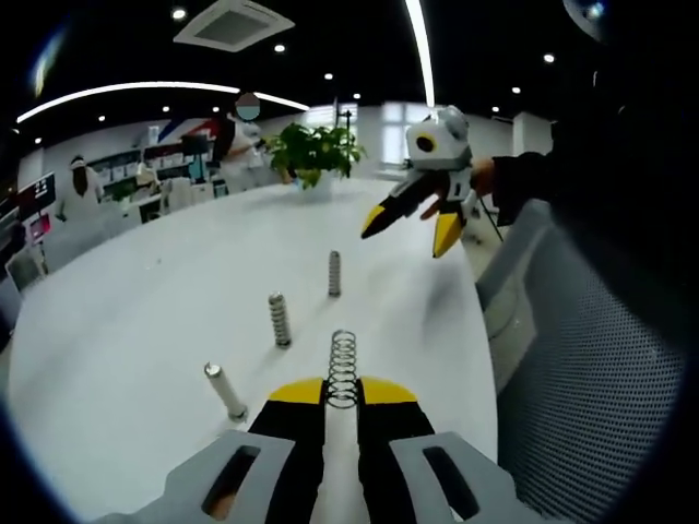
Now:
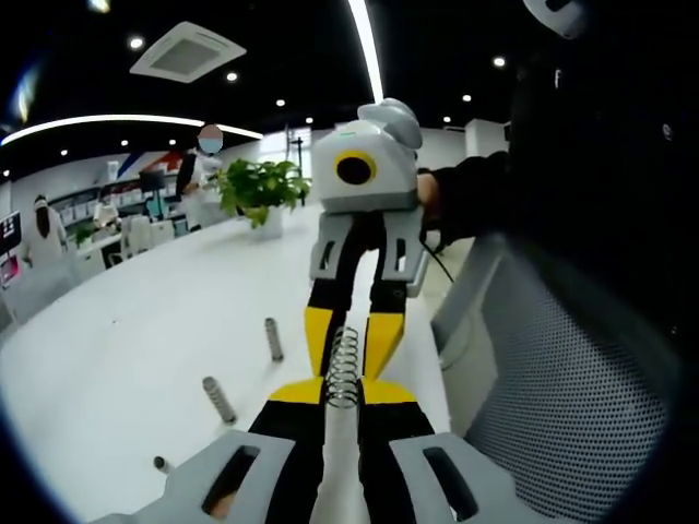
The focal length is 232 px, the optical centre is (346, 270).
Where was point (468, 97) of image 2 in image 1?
[517, 89]
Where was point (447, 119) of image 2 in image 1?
[495, 109]
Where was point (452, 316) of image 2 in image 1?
[498, 276]
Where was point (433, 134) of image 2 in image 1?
[482, 123]
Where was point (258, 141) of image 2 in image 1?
[304, 112]
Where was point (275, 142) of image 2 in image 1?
[322, 114]
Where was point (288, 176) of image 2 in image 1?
[342, 142]
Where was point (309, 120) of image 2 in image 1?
[357, 96]
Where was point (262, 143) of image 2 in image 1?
[309, 115]
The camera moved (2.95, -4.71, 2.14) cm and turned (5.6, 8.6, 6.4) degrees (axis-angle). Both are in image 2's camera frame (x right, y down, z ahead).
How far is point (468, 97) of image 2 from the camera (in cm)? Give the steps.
Same point in image 1: (517, 89)
Lens distortion: too large to triangulate
Depth by eye ≈ 311.2 cm
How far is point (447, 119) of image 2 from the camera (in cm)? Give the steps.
Same point in image 1: (495, 109)
Lens distortion: too large to triangulate
Depth by eye ≈ 411.1 cm
